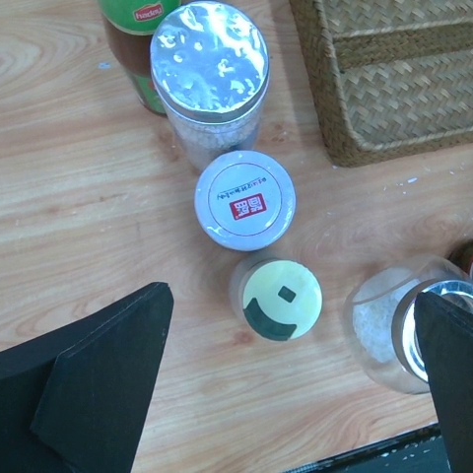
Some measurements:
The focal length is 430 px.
- the silver-lidded jar @ (210, 61) fingertip range: 12.2 centimeters
- the woven tray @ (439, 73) distance along gripper axis: 28.0 centimeters
- the woven tray lateral side relative to the gripper: right
